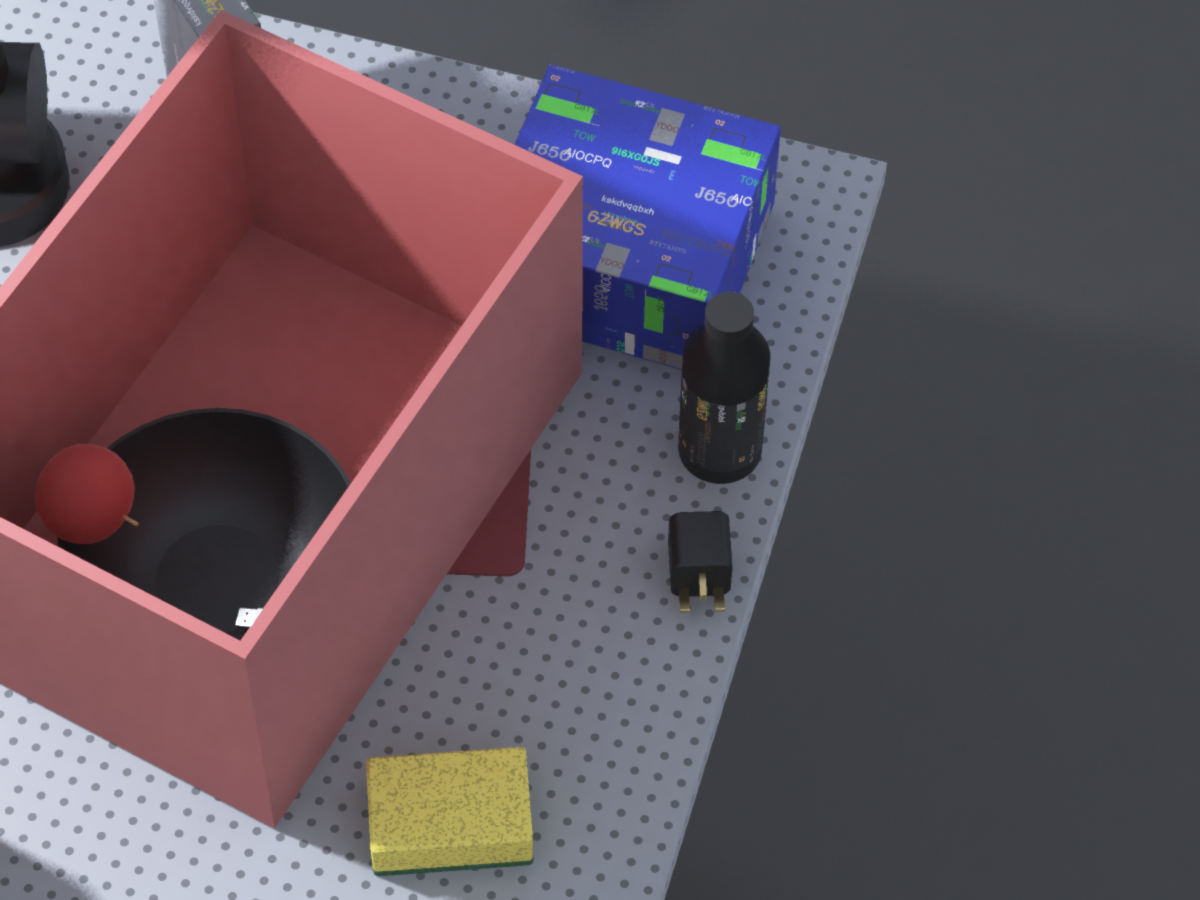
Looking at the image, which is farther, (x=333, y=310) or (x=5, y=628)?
(x=333, y=310)

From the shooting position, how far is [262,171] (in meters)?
2.233

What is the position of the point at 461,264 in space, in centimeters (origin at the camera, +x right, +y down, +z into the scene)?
(-9.0, -12.0, 219.3)

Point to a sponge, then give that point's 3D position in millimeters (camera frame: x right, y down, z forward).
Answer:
[449,811], at (-90, 217, 2035)

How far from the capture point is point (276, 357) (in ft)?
7.355

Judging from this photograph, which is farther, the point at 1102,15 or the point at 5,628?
the point at 1102,15

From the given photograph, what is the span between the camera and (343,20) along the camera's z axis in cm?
325.4

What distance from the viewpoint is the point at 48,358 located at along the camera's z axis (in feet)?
6.867

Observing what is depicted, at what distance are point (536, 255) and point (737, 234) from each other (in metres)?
0.201

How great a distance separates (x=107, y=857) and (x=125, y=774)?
56 mm

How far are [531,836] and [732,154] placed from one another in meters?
0.486

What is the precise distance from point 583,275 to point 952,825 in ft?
2.677

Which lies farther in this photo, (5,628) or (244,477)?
(244,477)

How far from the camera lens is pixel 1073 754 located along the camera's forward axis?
2.849 metres

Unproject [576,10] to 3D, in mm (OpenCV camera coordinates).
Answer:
(-23, -423, 3262)

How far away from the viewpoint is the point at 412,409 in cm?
196.5

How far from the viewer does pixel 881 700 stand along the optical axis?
287.4cm

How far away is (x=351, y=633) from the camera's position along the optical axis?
203.4 cm

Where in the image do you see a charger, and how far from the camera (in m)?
(700, 557), 2.123 m
